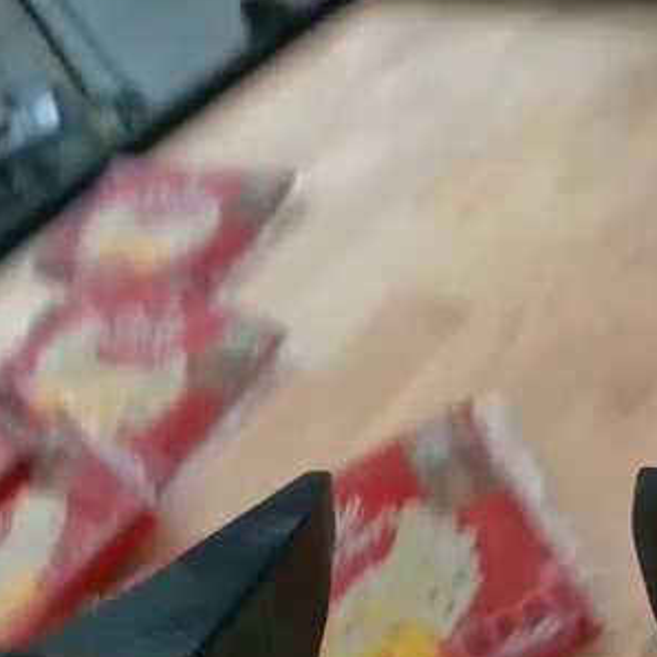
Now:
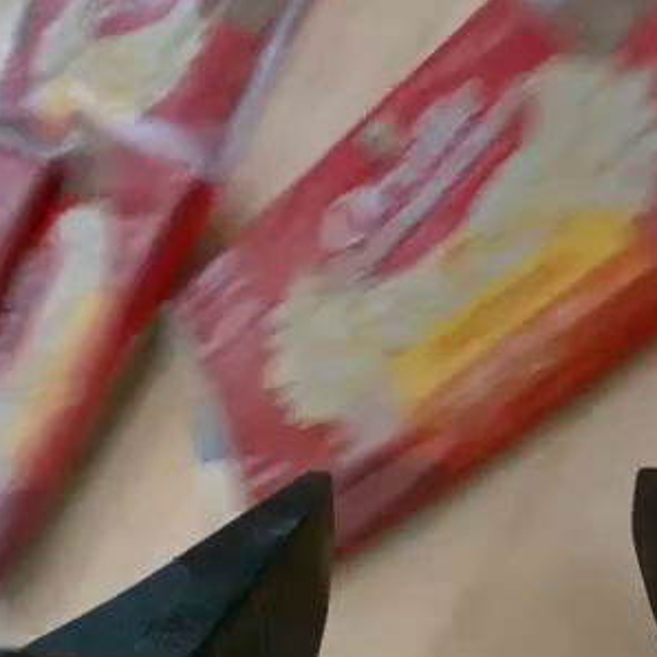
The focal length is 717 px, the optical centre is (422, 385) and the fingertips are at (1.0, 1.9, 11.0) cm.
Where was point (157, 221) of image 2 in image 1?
[104, 534]
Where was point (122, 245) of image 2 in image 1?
[71, 542]
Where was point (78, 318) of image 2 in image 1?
[10, 593]
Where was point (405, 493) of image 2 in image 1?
out of view
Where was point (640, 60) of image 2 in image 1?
[468, 522]
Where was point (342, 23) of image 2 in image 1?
[288, 411]
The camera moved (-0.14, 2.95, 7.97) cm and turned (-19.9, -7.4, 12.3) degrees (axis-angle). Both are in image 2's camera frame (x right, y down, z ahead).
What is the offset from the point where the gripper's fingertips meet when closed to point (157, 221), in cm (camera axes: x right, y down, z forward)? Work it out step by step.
In image 1: (104, 534)
Lens distortion: small
Corrected for the turn = (104, 534) rotated by (19.9, 7.4, -12.3) degrees = (226, 333)
Disparity in y = 333 - 221 = 112 px
Pixels from centre = 333 - 385 = -52 px
Depth = (focal length * move down - pixels from centre * move ahead) / disparity = (717 * 2.95 - (-52) * 7.97) / 112 = (2115.15 - (-414.44)) / 112 = 2529.59 / 112 = 22.6 cm
Right of the camera = (x - centre x) * depth / focal length = (157 - 422) * 22.6 / 717 = -8.4 cm
Down from the camera = (y - centre y) * depth / focal length = (221 - 385) * 22.6 / 717 = -5.2 cm
Offset = (right, down, depth) - fingertips = (-8.4, -5.2, 22.6) - (1.0, 1.9, 11.0) = (-9.4, -7.1, 11.6) cm
Between the fingers? no
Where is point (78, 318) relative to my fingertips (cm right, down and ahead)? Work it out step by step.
In image 1: (10, 593)
Lens distortion: small
Corrected for the turn = (10, 593) rotated by (19.9, 7.4, -12.3) degrees = (165, 400)
Disparity in x = 165 - 78 = 87 px
Pixels from centre = 165 - 422 = -257 px
Depth = (focal length * move right - pixels from centre * move ahead) / disparity = (717 * (-0.14) - (-257) * 7.97) / 87 = (-100.38 - (-2048.29)) / 87 = 1947.91 / 87 = 22.4 cm
Right of the camera = (x - centre x) * depth / focal length = (78 - 422) * 22.4 / 717 = -10.7 cm
Down from the camera = (y - centre y) * depth / focal length = (318 - 385) * 22.4 / 717 = -2.1 cm
Offset = (right, down, depth) - fingertips = (-10.7, -2.1, 22.4) - (1.0, 1.9, 11.0) = (-11.7, -4.0, 11.4) cm
Between the fingers? no
